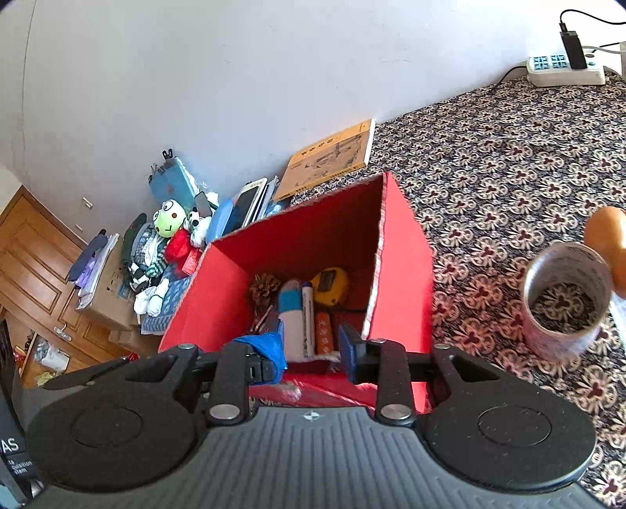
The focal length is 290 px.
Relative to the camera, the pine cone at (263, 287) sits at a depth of 42.7 cm.
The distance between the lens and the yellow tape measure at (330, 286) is 36.8 cm.
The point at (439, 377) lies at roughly 7.1 cm from the camera.
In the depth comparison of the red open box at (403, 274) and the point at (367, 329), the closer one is the point at (367, 329).
